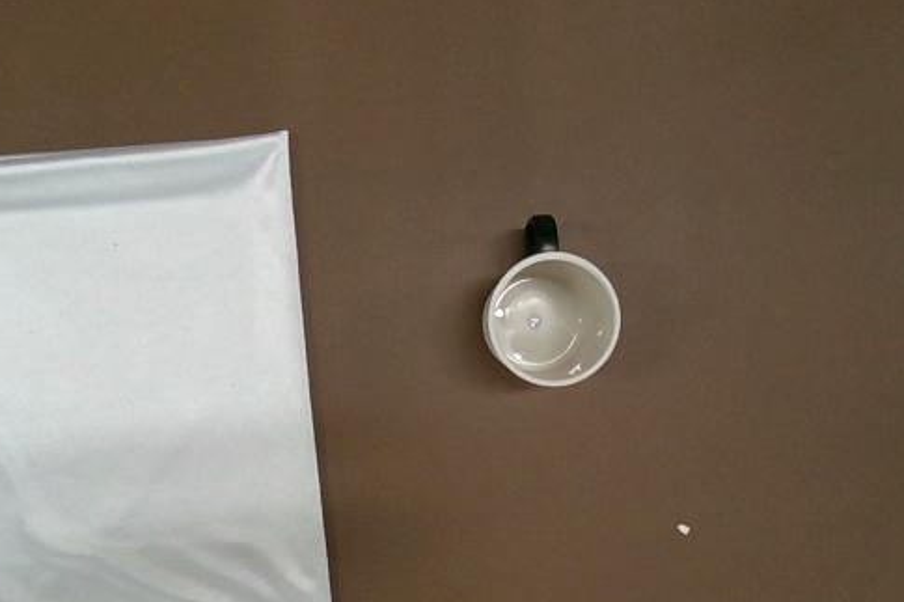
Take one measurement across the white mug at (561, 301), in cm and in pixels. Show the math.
Real size ≈ 10.7 cm
Opposite edges: (522, 379), (583, 259)
Size in pixels = √((583 − 522)² + (379 − 259)²) = 135 px
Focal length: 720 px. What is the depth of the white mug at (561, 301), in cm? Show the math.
Depth = focal length × real size / size in pixels = 720 × 10.7 / 135 = 57.1 cm
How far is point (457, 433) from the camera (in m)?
0.606
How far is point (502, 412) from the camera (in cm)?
60.5
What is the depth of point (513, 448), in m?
0.607
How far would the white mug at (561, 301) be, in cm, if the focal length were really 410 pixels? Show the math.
Depth = focal length × real size / size in pixels = 410 × 10.7 / 135 = 32.5 cm
